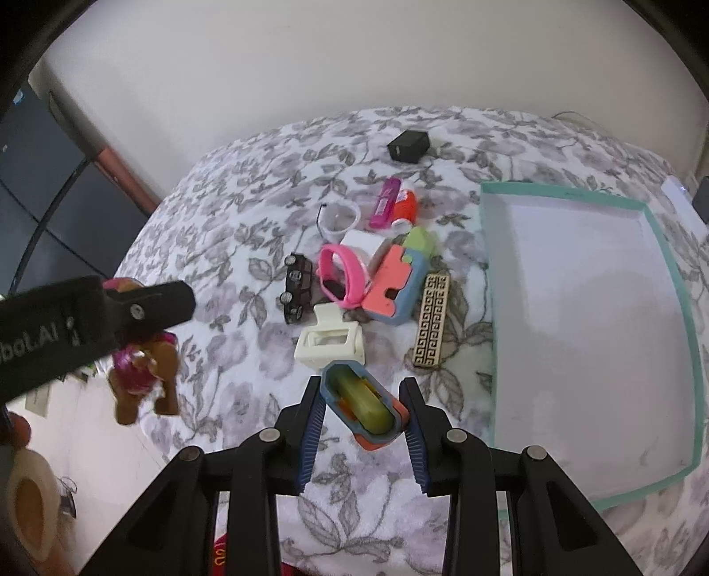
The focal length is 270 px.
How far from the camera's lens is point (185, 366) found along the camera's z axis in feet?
0.977

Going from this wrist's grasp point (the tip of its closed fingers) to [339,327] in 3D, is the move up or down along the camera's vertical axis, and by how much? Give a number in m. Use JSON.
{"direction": "up", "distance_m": 0.024}

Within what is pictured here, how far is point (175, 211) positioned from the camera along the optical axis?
0.551 metres

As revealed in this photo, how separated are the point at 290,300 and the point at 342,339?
2.48 inches

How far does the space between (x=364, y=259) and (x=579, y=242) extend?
0.760 ft

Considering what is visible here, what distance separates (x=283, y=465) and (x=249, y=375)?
0.216 metres

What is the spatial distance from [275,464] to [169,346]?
0.194 feet

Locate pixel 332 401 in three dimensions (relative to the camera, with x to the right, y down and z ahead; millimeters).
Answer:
(-11, 35, 103)

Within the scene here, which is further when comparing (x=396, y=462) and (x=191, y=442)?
(x=191, y=442)

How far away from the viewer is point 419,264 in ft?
0.785

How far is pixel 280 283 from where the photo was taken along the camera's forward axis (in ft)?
1.004

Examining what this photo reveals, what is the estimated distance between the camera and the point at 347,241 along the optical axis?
0.267 metres

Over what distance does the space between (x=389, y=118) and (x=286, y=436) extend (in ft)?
1.769

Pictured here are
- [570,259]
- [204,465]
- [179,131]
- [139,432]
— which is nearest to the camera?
[204,465]

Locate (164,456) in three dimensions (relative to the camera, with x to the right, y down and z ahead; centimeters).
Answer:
(-25.0, 18.5, 24.7)

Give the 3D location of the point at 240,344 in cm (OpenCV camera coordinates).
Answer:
(-13.2, 3.6, 28.4)

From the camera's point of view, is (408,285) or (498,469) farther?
(408,285)

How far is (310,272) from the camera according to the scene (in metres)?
0.274

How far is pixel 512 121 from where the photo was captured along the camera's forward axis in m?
0.330

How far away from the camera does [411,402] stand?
9.8 centimetres

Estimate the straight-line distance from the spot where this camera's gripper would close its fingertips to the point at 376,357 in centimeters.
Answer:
10.5

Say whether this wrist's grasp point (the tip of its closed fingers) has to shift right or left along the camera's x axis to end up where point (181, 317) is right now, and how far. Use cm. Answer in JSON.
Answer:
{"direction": "left", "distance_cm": 7.7}

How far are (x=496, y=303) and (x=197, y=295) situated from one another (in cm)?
38.2

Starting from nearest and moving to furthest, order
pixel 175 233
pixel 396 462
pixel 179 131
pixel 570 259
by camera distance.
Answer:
pixel 396 462 → pixel 570 259 → pixel 175 233 → pixel 179 131

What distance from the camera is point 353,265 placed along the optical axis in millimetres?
234

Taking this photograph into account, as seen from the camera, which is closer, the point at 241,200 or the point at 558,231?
the point at 558,231

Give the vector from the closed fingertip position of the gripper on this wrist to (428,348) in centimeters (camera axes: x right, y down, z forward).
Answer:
(5.3, -0.8, 7.8)
